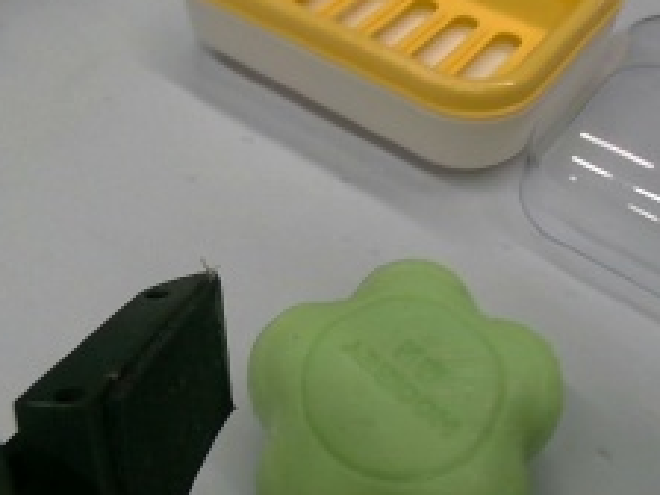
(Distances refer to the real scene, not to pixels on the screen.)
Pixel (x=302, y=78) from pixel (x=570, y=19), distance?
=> ~3.2 inches
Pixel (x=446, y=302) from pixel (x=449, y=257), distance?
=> ~1.9 inches
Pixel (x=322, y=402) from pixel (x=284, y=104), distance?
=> ~5.1 inches
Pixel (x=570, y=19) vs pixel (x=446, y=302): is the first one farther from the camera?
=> yep
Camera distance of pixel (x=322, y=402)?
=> ~4.6 inches
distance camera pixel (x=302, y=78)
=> ~8.1 inches
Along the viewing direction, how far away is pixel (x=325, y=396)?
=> ~4.6 inches
